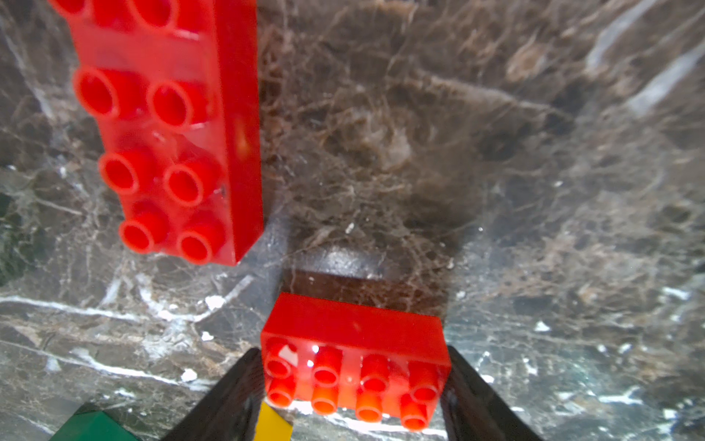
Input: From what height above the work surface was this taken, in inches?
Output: 2.9 in.
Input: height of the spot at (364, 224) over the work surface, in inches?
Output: 0.0 in.
